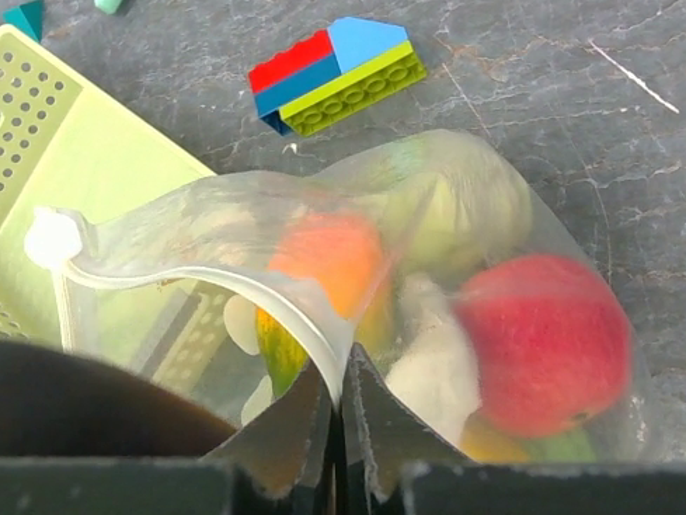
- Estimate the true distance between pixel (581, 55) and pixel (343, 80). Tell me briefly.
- About 145 millimetres, straight-line.
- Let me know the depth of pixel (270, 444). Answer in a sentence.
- That's 84 millimetres.
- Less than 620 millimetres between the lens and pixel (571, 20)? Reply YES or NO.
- YES
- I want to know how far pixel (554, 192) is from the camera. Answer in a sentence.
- It's 355 millimetres away.
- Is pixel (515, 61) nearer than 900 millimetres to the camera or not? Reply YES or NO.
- YES
